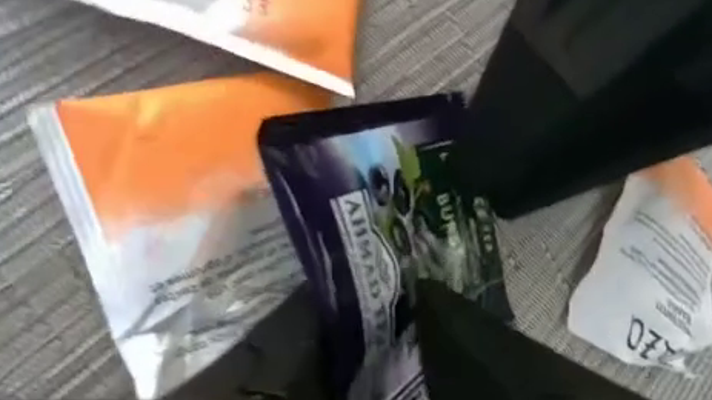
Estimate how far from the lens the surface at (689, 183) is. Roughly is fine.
Roughly 0.19 m
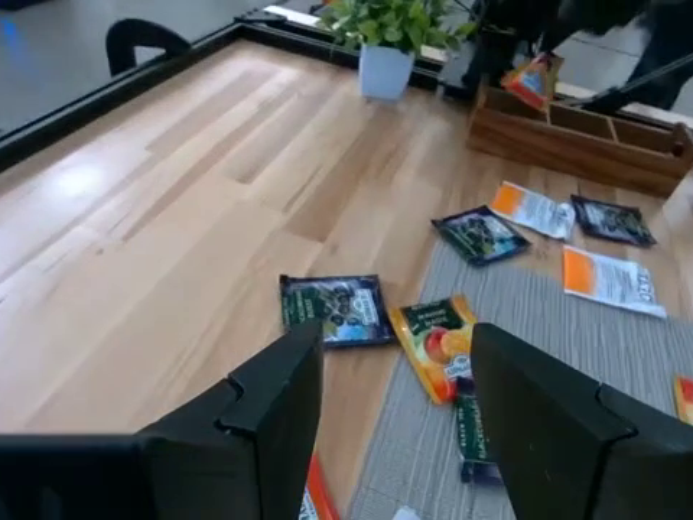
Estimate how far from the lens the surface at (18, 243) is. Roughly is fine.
Roughly 0.35 m
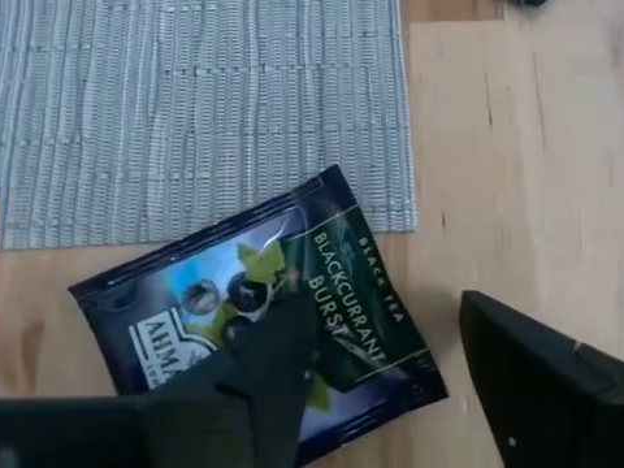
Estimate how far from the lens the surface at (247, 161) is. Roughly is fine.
Roughly 0.11 m
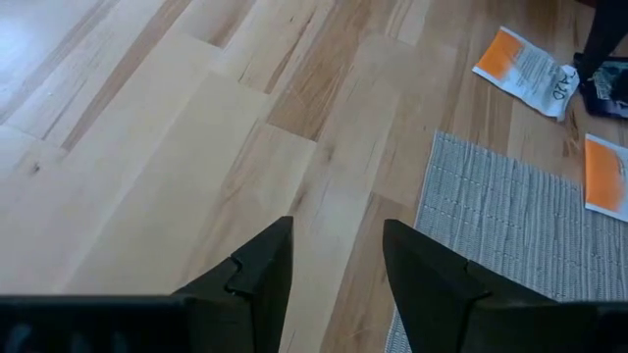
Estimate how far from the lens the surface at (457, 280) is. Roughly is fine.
Roughly 0.07 m
